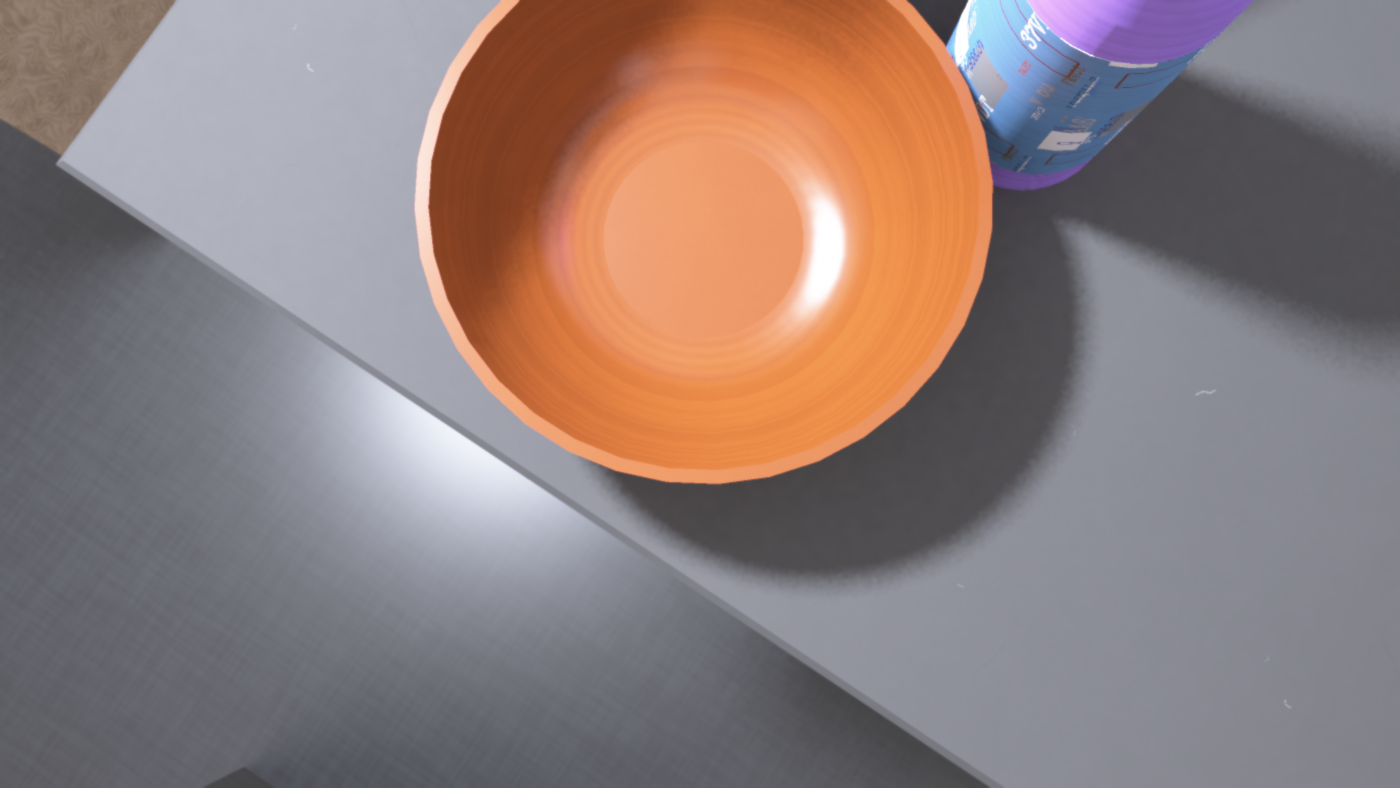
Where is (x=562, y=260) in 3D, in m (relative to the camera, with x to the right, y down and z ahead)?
(-0.035, -0.034, 0.334)

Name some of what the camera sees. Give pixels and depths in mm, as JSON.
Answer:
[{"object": "bowl", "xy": [703, 223], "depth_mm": 338}]

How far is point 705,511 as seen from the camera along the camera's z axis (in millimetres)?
333

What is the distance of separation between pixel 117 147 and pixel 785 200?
177mm

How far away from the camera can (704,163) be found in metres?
0.34

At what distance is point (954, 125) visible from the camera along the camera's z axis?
302 millimetres

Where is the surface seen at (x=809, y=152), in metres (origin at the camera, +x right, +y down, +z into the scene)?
(0.029, -0.063, 0.338)

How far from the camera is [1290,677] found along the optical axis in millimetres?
329

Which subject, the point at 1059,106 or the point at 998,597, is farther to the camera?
the point at 998,597

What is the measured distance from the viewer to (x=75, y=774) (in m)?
1.05

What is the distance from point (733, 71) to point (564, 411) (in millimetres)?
101

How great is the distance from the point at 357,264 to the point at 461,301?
5.5 centimetres

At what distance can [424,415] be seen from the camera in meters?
1.08

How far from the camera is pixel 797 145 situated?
1.111 feet

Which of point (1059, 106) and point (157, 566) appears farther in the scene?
point (157, 566)

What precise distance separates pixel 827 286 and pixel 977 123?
0.06 m

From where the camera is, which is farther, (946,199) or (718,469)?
(946,199)

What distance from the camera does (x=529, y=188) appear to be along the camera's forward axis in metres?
0.33
